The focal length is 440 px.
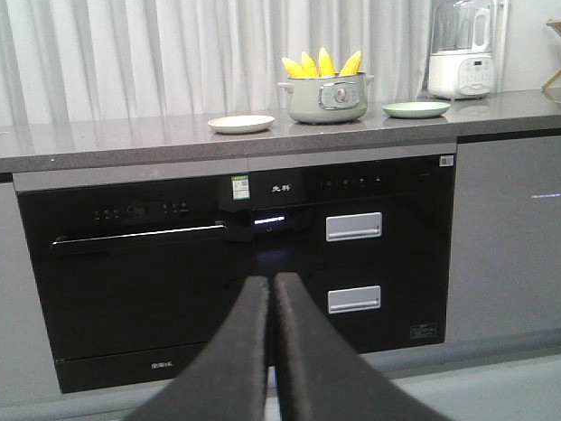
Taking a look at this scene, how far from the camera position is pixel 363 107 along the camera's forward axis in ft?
4.305

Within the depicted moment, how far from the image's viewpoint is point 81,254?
46.51 inches

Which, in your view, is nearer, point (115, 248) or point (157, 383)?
point (115, 248)

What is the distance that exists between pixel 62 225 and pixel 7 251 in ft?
0.509

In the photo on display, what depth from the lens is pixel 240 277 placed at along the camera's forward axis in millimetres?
1288

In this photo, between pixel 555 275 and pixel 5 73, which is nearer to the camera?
pixel 555 275

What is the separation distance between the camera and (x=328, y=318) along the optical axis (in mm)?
1387

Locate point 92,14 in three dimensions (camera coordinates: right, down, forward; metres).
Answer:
(-0.669, -0.697, 1.561)

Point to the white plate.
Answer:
[241,124]

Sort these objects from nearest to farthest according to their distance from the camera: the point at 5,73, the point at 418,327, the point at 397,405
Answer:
1. the point at 397,405
2. the point at 418,327
3. the point at 5,73

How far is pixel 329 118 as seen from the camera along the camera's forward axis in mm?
1277

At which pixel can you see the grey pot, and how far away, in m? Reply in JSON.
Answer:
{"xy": [325, 102], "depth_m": 1.255}

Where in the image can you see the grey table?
[118,140]

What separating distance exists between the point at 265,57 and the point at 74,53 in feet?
2.290

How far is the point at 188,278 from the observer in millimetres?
1256

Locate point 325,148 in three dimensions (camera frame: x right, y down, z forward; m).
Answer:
(0.122, -0.167, 1.205)

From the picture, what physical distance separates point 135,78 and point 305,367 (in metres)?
1.754

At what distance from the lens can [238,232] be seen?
1.243m

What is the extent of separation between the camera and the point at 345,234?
1.302 metres

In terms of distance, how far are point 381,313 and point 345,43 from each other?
3.374ft
